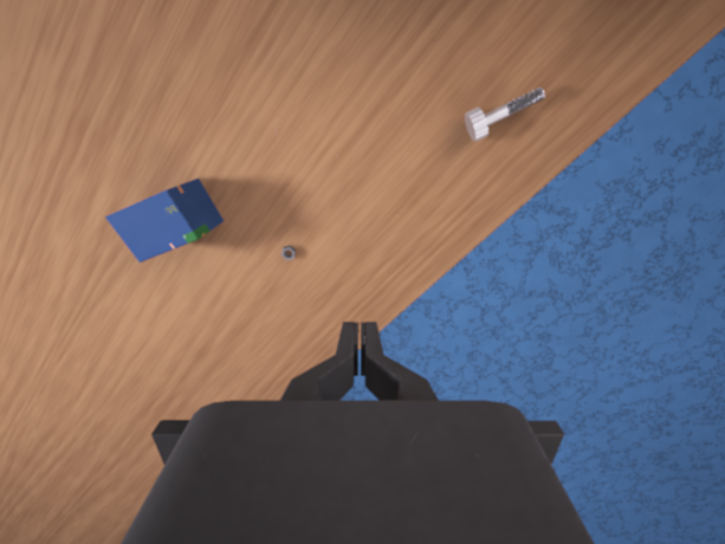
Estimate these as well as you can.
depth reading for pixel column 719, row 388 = 1.280 m.
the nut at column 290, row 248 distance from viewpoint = 0.320 m.
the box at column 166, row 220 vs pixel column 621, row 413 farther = Pixel column 621, row 413.
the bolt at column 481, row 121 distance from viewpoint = 0.251 m.
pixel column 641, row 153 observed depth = 0.904 m.
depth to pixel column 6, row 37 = 0.254 m.
